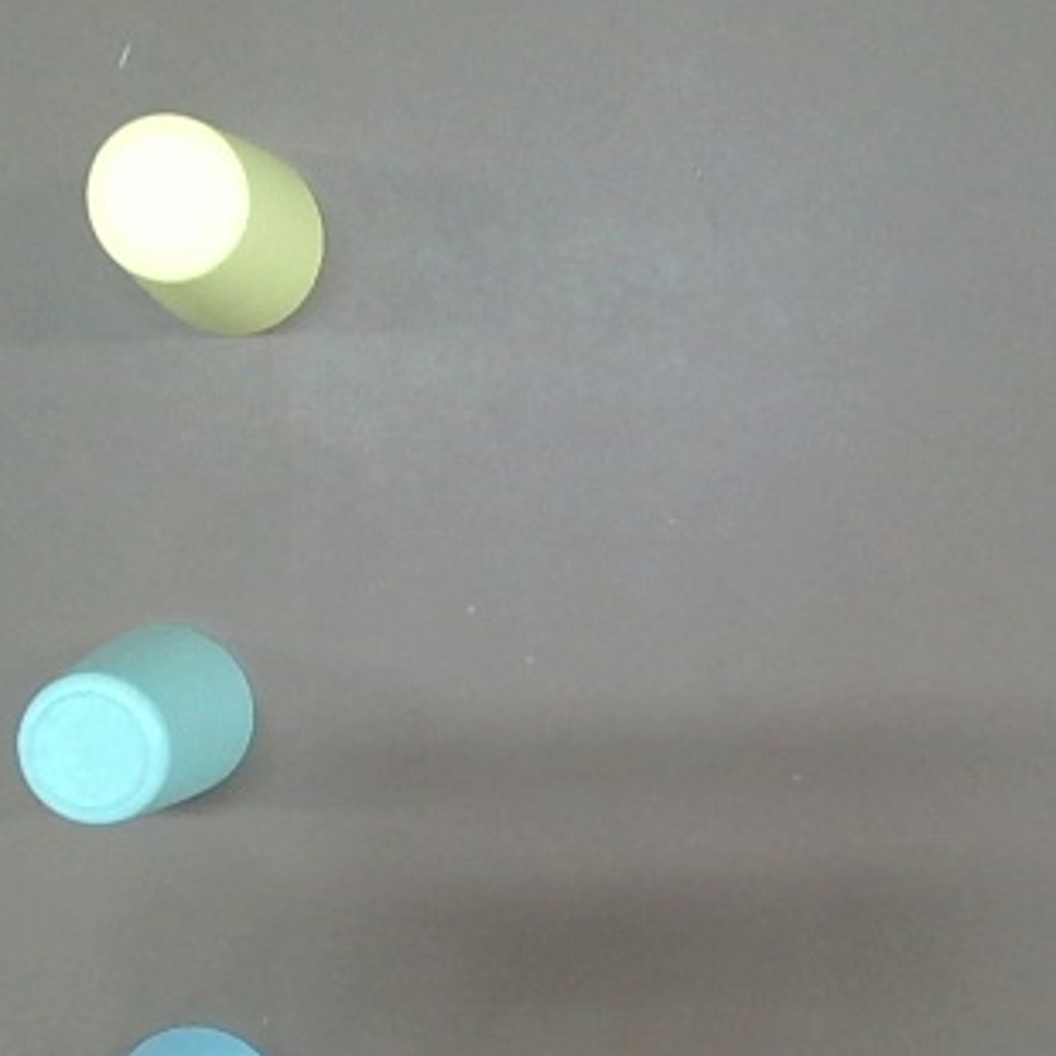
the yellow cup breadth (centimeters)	6.3
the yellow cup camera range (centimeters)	44.9
